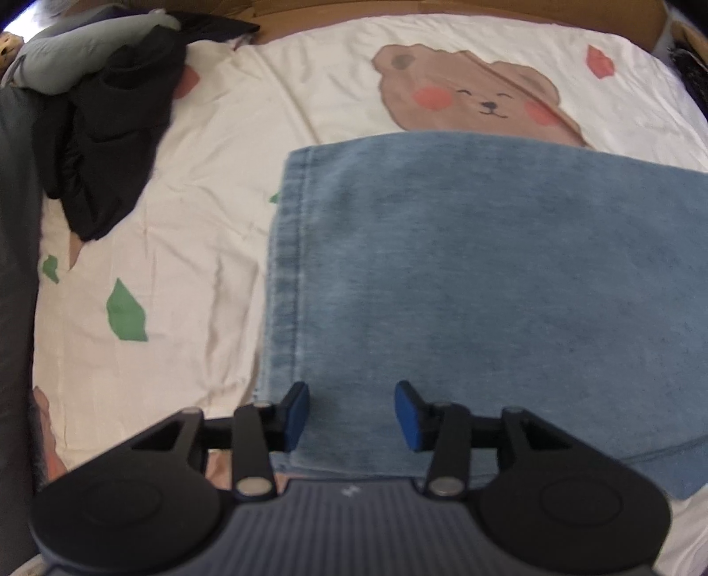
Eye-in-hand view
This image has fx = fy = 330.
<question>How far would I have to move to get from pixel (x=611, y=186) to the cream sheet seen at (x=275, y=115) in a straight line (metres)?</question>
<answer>0.308 metres</answer>
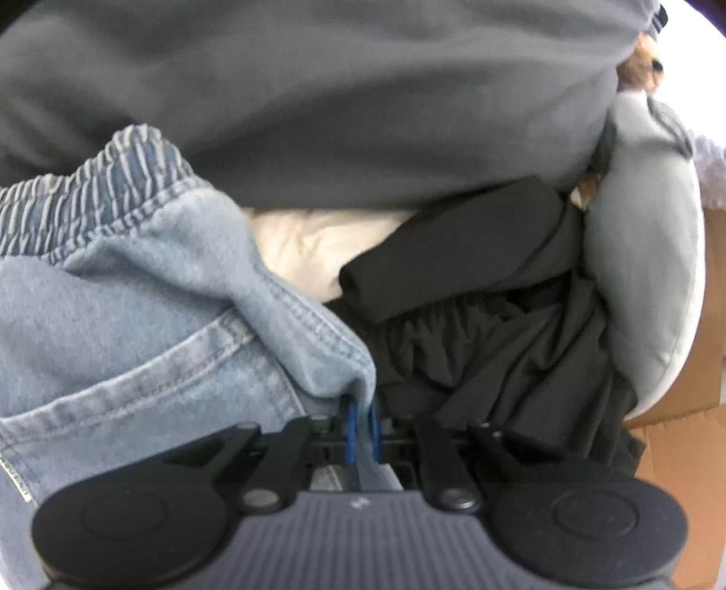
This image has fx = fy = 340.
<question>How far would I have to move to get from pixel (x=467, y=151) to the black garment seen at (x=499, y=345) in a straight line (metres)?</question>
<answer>0.098 metres</answer>
